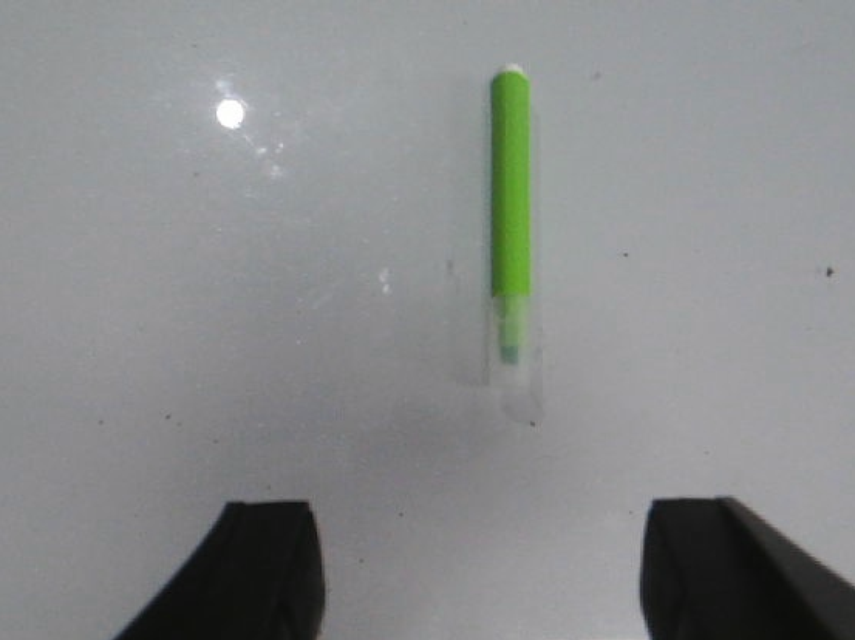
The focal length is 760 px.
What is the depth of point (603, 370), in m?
0.300
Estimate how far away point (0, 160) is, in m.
0.318
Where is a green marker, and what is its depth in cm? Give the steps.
Position in the image: (510, 85)
Endpoints: (510, 65), (510, 364)
Apparent span = 364 - 65 = 299 px
Real span ≈ 12.7 cm
Distance from the camera = focal length · real span / apparent span = 760 · 12.7 / 299 = 32.3 cm
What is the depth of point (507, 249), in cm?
30.4
